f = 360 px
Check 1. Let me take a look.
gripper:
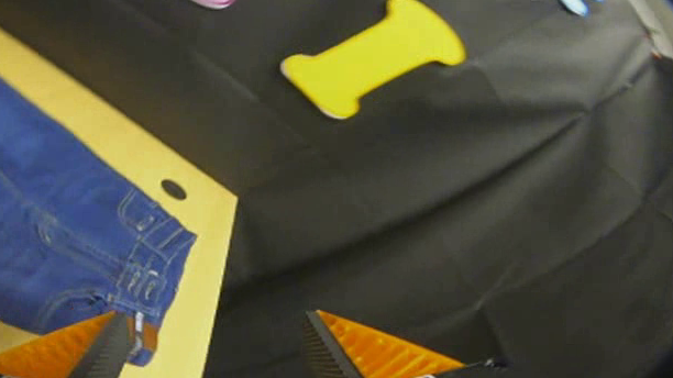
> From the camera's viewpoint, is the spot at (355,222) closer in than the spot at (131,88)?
No.
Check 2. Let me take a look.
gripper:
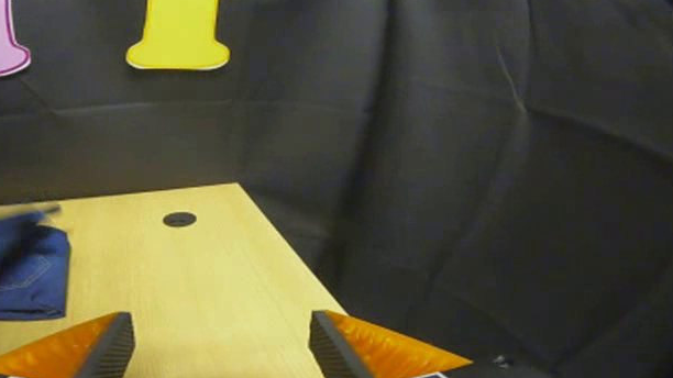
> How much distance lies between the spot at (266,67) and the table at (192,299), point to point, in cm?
About 45.9 centimetres apart.
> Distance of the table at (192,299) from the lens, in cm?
That's 38.0 centimetres.
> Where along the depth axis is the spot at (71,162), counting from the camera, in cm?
Somewhere near 48.3 centimetres.
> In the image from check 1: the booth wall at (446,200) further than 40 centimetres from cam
Yes.
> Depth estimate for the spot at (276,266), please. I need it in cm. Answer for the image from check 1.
It's 79.0 centimetres away.
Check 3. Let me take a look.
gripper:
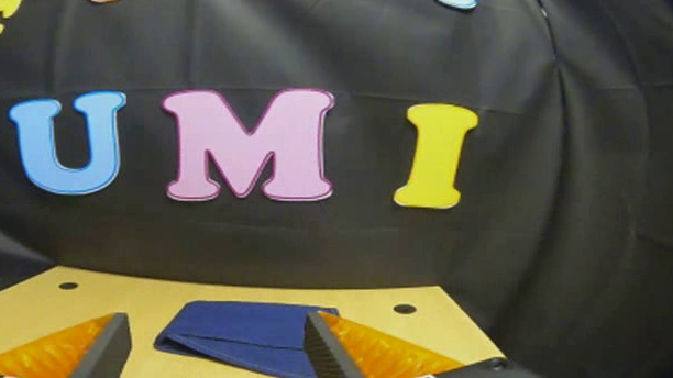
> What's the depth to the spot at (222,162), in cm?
I'd estimate 69.7 centimetres.
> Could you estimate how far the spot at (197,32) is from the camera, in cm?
That's 61.6 centimetres.
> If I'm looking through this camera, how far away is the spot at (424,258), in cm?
84.9 centimetres.
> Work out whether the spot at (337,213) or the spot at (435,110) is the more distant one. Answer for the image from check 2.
The spot at (337,213) lies farther out.
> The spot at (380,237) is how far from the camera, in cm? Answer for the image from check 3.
Approximately 81.2 centimetres.
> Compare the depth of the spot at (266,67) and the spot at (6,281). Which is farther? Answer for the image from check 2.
The spot at (266,67) is further.
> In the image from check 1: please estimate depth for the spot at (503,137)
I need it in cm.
Close to 65.1 centimetres.
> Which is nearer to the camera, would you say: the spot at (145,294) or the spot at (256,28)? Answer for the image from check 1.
Closer: the spot at (145,294)
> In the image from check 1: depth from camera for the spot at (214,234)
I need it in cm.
Around 54.5 centimetres.
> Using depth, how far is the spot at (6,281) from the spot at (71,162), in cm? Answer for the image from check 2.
Straight line: 29.7 centimetres.
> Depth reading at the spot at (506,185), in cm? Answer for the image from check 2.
The camera is 53.6 centimetres from the spot at (506,185).
